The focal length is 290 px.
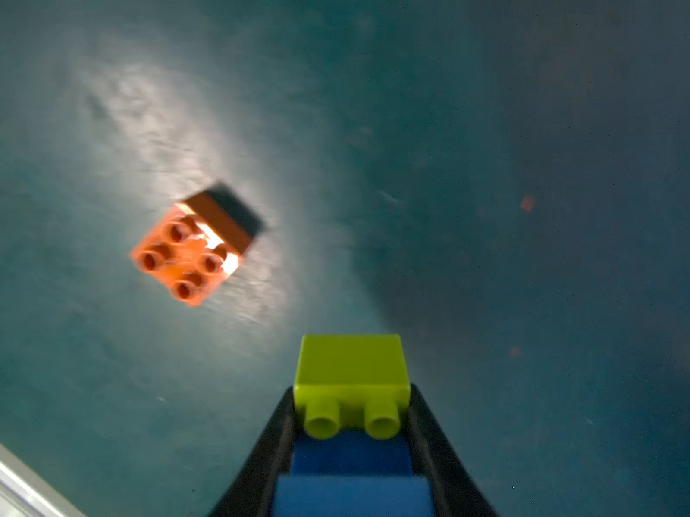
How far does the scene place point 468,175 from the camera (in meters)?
0.130

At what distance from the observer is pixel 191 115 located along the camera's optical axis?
0.376 feet

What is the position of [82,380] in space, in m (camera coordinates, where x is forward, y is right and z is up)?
(0.153, -0.139, -0.060)

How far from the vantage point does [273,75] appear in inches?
4.40

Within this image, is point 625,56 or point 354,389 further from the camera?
point 625,56

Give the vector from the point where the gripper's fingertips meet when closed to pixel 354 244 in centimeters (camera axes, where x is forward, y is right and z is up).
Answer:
(4.2, 0.0, 5.6)

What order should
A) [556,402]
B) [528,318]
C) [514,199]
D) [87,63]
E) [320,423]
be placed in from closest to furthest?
1. [320,423]
2. [87,63]
3. [514,199]
4. [528,318]
5. [556,402]

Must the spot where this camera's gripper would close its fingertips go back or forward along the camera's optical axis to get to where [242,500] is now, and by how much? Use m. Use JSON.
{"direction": "back", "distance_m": 0.029}

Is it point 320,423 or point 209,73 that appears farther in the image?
point 209,73

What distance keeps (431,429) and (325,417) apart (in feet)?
0.101

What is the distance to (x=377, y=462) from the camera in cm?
8.1

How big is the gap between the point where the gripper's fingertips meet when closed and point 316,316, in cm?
6.1

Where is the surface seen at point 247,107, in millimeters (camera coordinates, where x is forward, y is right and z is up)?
(115, -39, 57)

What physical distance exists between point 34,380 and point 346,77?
0.688ft

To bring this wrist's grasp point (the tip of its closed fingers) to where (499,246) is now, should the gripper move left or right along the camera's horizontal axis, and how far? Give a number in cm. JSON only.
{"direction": "right", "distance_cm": 7.2}

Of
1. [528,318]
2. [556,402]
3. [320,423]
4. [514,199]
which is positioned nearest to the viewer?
[320,423]

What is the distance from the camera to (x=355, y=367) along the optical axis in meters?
0.085

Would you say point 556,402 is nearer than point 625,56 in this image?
No

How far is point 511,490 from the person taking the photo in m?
0.208

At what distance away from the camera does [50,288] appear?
0.443ft

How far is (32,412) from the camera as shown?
0.518 feet

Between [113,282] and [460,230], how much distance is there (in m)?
0.166

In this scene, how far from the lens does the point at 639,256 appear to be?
15.1cm

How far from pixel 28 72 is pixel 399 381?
0.547 feet

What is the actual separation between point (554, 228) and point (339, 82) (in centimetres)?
12.0

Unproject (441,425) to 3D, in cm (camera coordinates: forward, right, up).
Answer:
(18.2, 6.0, -9.6)

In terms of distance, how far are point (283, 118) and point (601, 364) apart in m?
0.217
